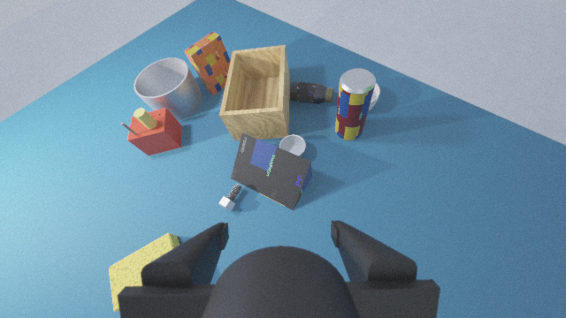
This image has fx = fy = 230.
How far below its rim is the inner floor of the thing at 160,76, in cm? 8.1 cm
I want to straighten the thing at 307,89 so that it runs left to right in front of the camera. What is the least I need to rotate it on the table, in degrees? 17 deg
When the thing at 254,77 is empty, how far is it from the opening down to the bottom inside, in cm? 7.6 cm
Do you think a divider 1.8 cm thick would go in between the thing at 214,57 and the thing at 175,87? Nope
